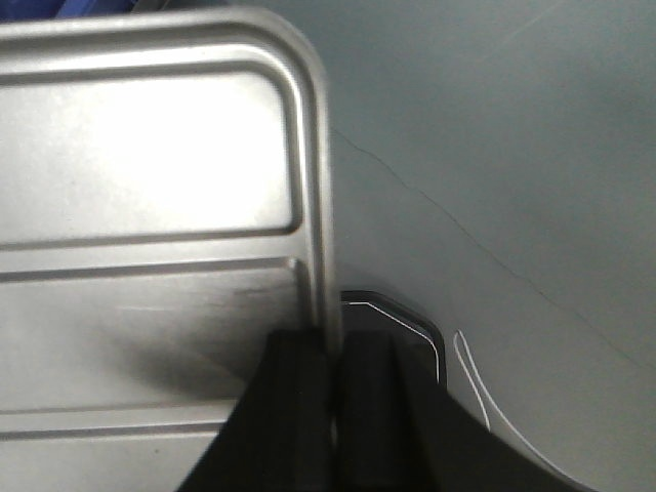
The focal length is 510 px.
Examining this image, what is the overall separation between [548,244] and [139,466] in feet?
2.95

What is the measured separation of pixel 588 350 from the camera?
3.198 feet

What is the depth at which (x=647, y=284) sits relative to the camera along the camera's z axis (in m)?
1.08

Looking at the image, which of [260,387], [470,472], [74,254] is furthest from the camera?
[74,254]

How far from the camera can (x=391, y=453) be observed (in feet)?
0.26

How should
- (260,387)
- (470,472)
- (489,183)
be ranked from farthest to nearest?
1. (489,183)
2. (260,387)
3. (470,472)

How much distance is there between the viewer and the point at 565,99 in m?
0.89

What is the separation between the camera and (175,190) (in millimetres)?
110

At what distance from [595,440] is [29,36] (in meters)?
1.21

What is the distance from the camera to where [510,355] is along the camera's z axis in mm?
958

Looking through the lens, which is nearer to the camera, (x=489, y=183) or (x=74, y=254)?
(x=74, y=254)

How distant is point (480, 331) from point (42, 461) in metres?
0.92

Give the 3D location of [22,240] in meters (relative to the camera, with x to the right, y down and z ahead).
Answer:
(-0.069, 0.002, 0.114)

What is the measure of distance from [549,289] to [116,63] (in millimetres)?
941

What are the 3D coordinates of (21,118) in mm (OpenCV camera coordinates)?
(-64, -23, 106)

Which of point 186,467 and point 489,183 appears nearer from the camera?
point 186,467

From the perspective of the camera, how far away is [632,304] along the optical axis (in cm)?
106.8

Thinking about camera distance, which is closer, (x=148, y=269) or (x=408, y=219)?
(x=148, y=269)

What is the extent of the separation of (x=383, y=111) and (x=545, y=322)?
1.583 feet

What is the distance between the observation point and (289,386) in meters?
0.09

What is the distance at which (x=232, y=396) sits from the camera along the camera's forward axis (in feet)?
0.42

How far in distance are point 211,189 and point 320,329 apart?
3.9 centimetres

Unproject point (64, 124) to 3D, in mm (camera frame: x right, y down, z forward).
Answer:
(-55, -22, 106)
